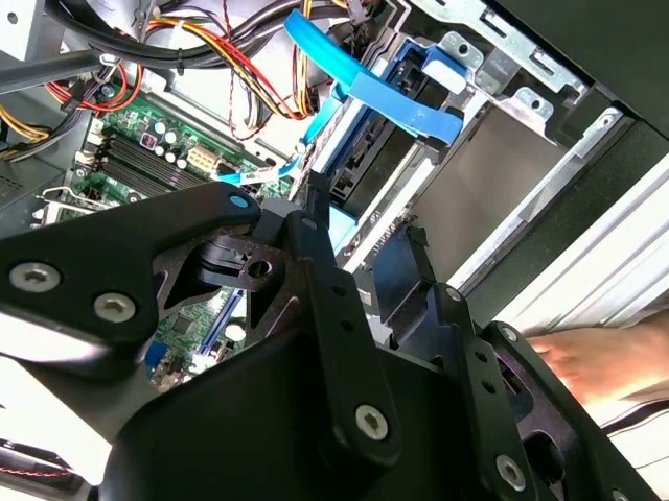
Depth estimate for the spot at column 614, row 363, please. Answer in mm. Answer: around 395 millimetres
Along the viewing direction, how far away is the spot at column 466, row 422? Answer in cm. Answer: around 7.5 centimetres
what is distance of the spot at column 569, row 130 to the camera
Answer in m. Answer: around 0.155 metres
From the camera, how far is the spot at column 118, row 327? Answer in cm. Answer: around 6.2 centimetres
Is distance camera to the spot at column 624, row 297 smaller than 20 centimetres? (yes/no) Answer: no
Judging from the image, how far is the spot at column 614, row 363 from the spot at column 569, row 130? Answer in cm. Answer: around 34.0 centimetres
